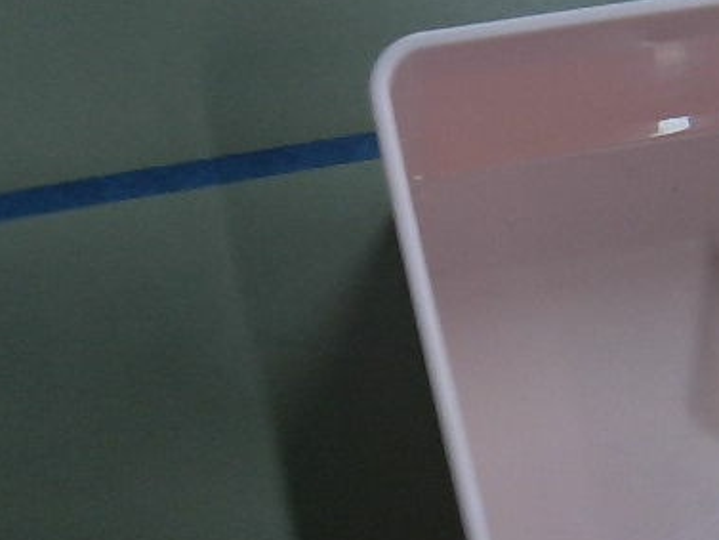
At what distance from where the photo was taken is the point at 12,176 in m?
0.319

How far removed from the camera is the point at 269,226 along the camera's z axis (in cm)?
31.6

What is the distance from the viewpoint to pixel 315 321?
1.020 feet

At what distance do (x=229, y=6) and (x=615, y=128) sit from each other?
14.5 cm

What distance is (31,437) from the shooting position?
0.305 meters

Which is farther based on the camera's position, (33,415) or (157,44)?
(157,44)

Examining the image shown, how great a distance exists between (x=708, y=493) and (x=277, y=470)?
149 millimetres

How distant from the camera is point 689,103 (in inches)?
11.38

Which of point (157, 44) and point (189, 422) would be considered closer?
point (189, 422)

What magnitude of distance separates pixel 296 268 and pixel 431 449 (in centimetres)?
7.9

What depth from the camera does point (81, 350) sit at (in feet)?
1.016

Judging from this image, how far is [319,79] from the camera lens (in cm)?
32.5

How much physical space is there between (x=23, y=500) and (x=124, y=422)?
0.042m

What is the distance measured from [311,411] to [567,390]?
3.51 inches

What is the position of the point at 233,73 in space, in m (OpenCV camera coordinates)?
(-0.045, -0.071, 0.325)

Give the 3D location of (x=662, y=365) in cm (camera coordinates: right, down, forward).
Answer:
(10.6, 3.3, 30.7)

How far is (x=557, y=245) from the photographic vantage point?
12.33 inches

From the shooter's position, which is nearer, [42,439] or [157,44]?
[42,439]

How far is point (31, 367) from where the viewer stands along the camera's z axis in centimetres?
30.9

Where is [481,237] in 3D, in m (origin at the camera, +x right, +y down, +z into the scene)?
(0.043, -0.011, 0.314)

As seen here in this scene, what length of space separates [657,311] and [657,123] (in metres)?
0.065
